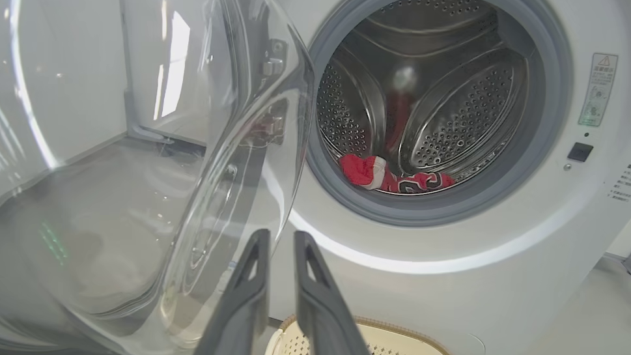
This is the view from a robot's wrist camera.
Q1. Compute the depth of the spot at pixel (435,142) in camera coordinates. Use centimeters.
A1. Somewhere near 72.6 cm.

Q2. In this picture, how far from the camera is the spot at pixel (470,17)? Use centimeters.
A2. Its depth is about 60.3 cm.

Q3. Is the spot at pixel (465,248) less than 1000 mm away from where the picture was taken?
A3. yes

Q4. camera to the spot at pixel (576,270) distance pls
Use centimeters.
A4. About 44.9 cm.

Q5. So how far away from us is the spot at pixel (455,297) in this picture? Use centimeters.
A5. It's roughly 50.0 cm from the lens.

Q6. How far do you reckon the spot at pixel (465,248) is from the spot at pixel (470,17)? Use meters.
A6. They're about 0.421 m apart.

